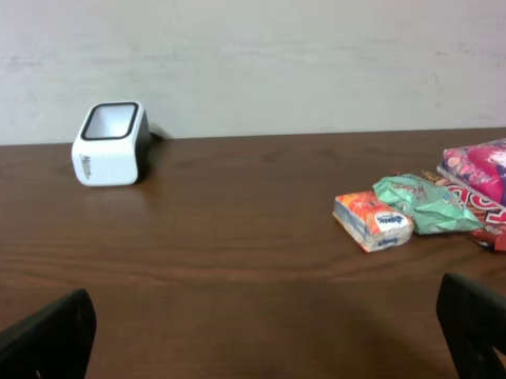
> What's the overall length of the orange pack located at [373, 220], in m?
0.081 m
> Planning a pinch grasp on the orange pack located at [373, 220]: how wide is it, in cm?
5.0 cm
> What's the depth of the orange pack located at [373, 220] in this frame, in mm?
341 mm
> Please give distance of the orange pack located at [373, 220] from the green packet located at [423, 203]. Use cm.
5.7 cm
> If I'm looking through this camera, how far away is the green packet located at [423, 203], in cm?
35.0 cm
